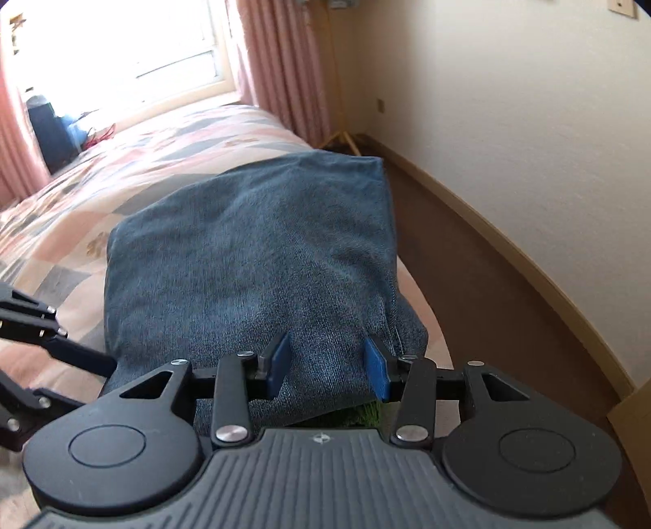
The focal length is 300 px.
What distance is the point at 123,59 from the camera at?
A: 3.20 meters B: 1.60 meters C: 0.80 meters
B
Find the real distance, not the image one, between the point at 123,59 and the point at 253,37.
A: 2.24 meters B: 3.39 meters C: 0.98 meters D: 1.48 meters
D
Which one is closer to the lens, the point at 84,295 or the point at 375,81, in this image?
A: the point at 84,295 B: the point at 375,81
A
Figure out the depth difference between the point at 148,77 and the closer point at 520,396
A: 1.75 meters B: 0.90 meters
A
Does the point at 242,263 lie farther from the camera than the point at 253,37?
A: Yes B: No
B
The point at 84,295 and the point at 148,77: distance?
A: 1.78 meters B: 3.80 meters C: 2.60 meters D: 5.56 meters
C
